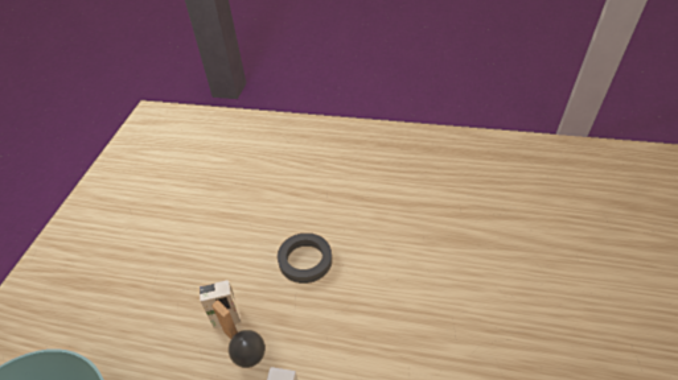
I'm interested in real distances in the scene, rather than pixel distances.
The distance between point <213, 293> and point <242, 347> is 0.11 metres.
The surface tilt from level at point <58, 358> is 72°.
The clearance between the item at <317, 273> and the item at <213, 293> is 0.11 metres.
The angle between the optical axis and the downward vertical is 44°.
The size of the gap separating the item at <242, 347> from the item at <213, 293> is 0.04 metres.
